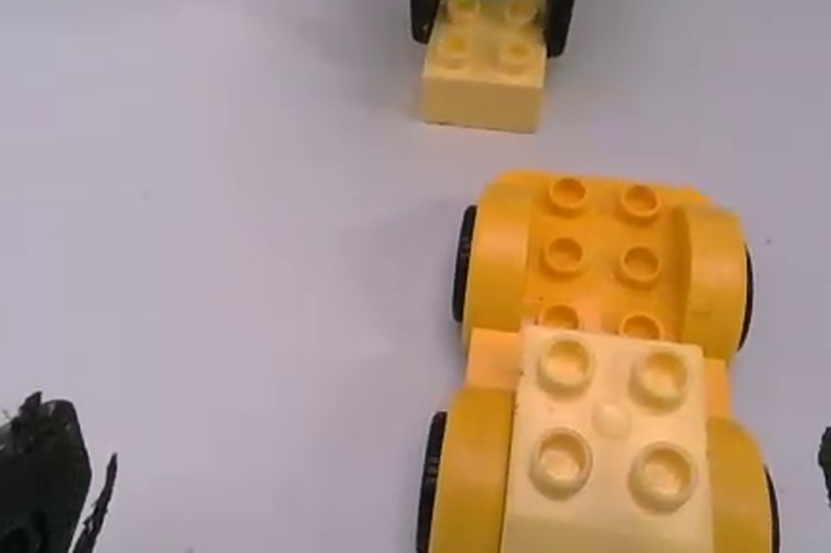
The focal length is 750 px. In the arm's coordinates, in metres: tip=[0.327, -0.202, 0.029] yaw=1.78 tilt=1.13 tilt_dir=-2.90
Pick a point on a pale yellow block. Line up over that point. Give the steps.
Pale yellow block: at (607, 488)
Spot straight below the gripper: (461, 518)
Offset right in the picture ≈ 0.023 m
Offset up in the picture ≈ 0.001 m
Picture right, in the arm's axes = (cos(yaw), sin(yaw)) = (cos(1.78), sin(1.78)) = (-0.208, 0.978)
Picture up, in the arm's axes = (-sin(yaw), cos(yaw)) = (-0.978, -0.208)
Move = offset right × picture right + offset up × picture up = 0.023 × (-0.208, 0.978) + 0.001 × (-0.978, -0.208) = (-0.006, 0.022) m
Target = tip + move = (0.327, -0.202) + (-0.006, 0.022) = (0.321, -0.180) m
Distance to move = √((-0.006)² + 0.022²) = 0.023 m
Lined up before moving (within 0.02 m)? 0.023 ≥ 0.02, so no
